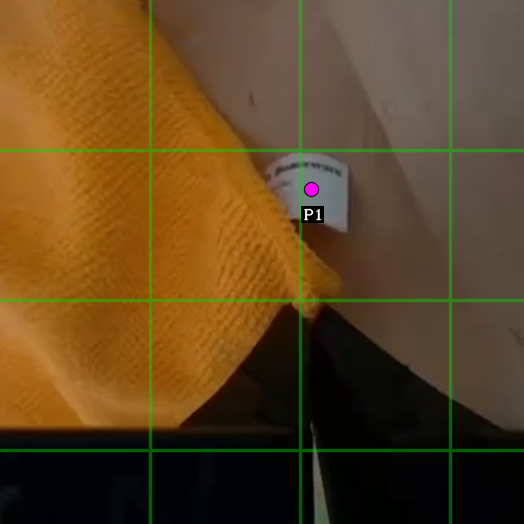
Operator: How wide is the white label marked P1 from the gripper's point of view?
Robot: 17 millimeters
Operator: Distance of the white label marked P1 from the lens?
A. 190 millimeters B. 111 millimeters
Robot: B
